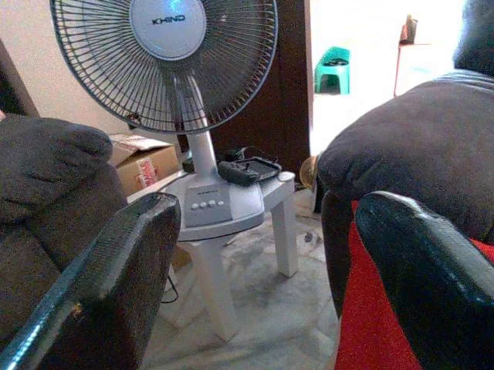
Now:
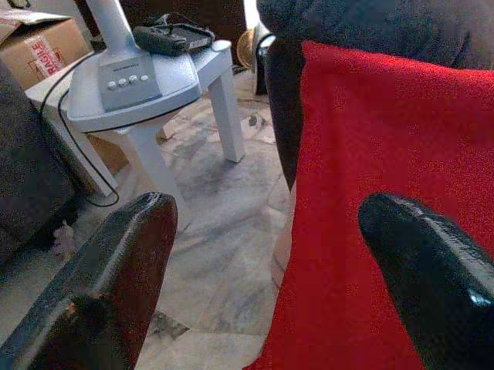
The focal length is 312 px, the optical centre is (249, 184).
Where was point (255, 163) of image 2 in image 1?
[307, 281]
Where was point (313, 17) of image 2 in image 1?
[361, 186]
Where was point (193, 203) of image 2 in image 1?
[242, 312]
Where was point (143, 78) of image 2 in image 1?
[219, 203]
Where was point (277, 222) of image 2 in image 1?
[324, 348]
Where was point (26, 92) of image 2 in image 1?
[127, 198]
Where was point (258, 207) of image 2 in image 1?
[306, 328]
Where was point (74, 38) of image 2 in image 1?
[171, 160]
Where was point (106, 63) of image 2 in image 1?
[192, 186]
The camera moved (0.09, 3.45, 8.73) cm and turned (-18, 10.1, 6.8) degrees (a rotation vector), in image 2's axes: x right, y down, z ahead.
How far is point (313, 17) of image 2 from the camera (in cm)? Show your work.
In image 1: (361, 186)
Lens distortion: small
Without the rotation = (361, 186) rotated by (18, -10.1, -6.8) degrees = (300, 77)
Parallax in y = 77 - 17 = 60 px
Pixels from centre = 77 - 184 = -107 px
Depth = (focal length · move down - pixels from centre · move ahead) / parallax = (312 · 3.45 - (-107) · 8.73) / 60 = (1076.4 - (-934.11)) / 60 = 2010.51 / 60 = 33.5 cm
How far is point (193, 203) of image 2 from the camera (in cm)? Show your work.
In image 1: (242, 312)
Lens distortion: small
Without the rotation = (242, 312) rotated by (18, -10.1, -6.8) degrees = (197, 212)
Parallax in y = 212 - 203 = 9 px, too small to triangulate
Depth ≈ 87.5 cm
